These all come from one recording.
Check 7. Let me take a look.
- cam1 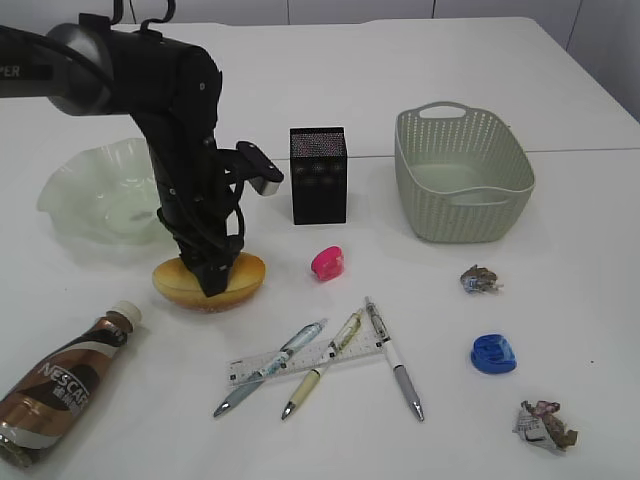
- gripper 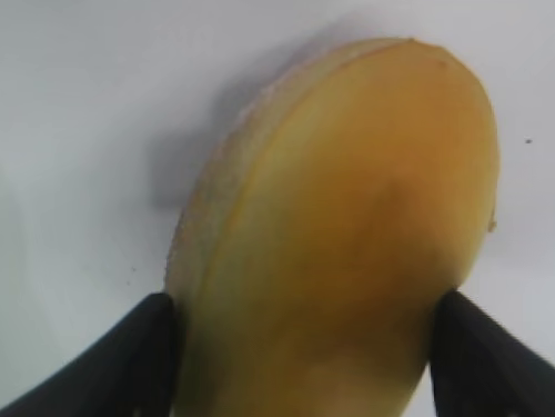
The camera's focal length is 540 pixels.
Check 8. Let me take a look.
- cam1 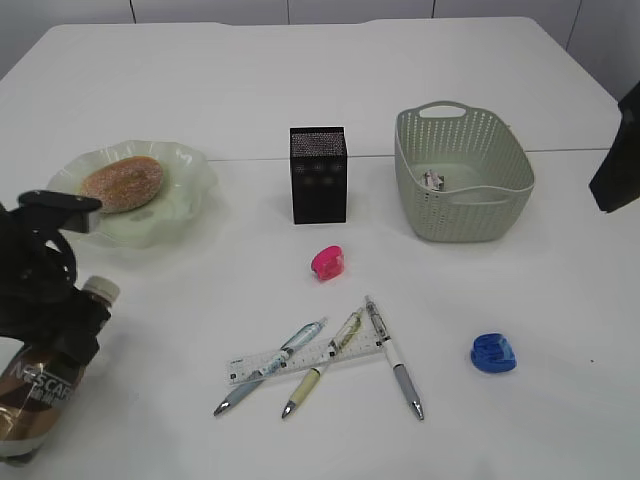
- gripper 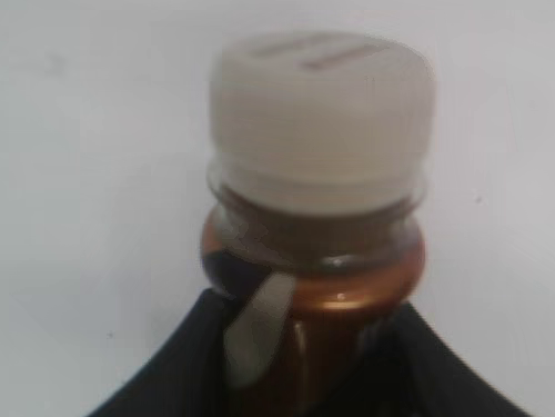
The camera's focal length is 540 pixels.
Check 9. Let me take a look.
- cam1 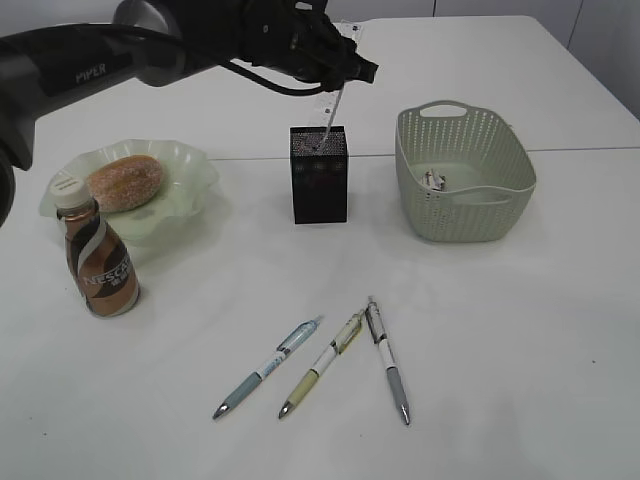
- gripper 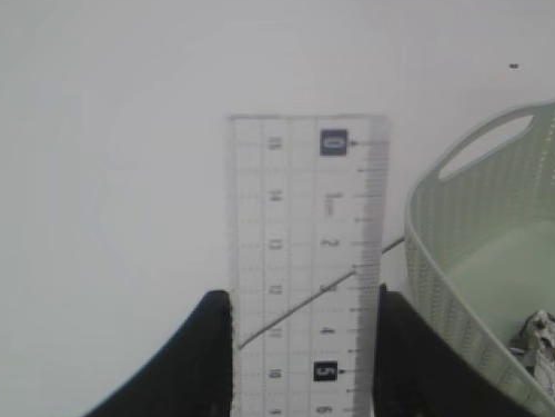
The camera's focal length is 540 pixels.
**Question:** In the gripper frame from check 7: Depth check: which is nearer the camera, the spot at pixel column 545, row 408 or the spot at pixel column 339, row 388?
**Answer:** The nearer one is the spot at pixel column 545, row 408.

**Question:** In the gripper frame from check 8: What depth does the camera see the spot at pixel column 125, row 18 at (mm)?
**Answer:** About 142 mm.

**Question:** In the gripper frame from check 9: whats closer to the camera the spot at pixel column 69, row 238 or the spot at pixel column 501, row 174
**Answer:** The spot at pixel column 501, row 174 is closer to the camera.

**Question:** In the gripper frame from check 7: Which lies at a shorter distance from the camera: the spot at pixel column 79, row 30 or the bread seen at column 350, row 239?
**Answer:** Should be the bread seen at column 350, row 239.

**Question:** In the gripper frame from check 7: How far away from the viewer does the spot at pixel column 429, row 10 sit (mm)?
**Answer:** I'd say 126 mm.

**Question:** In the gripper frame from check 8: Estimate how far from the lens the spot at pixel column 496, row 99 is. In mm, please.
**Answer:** The spot at pixel column 496, row 99 sits about 154 mm away.

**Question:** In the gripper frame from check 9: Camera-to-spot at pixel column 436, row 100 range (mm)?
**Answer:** Looks like 424 mm.

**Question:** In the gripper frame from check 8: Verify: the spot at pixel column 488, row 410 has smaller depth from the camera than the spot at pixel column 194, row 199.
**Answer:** Yes

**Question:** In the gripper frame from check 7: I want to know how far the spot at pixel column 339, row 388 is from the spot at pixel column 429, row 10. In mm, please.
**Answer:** That's roughly 87 mm.

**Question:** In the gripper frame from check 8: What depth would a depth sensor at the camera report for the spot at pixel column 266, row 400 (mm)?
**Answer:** It's 92 mm away.

